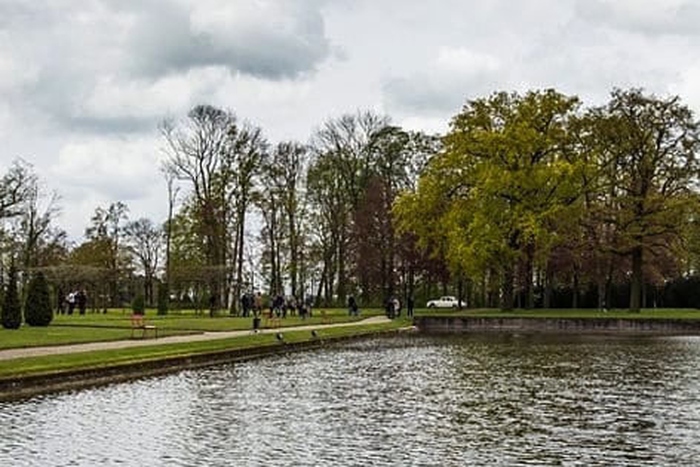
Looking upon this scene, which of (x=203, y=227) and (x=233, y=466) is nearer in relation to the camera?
(x=233, y=466)

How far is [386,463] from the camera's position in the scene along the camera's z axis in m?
13.8

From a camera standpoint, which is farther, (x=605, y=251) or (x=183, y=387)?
(x=605, y=251)

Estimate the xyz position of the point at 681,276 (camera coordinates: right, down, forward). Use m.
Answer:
(25.92, 3.36, 75.21)

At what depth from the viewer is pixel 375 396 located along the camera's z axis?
870 inches

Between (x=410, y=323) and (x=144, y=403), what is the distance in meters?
38.8

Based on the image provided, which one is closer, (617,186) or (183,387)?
(183,387)

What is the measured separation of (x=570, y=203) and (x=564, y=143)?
3.92m

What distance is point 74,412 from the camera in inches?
756

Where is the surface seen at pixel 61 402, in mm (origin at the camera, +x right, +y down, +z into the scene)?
(-5828, 3444, 20848)

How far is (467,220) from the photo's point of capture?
60.9 metres

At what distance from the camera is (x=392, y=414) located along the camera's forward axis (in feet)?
62.3

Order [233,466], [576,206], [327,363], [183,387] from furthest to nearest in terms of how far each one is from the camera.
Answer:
1. [576,206]
2. [327,363]
3. [183,387]
4. [233,466]

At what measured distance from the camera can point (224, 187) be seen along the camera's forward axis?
7085cm

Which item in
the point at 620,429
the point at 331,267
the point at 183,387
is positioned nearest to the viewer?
the point at 620,429

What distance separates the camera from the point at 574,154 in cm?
6232

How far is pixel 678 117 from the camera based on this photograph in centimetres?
6086

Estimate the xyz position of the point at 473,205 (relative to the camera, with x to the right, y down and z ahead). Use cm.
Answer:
(772, -176, 6110)

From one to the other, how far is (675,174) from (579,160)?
248 inches

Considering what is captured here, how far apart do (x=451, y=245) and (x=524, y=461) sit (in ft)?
151

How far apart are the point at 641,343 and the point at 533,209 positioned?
61.2ft

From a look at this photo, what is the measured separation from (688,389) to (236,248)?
174 ft

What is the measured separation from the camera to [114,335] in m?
39.1
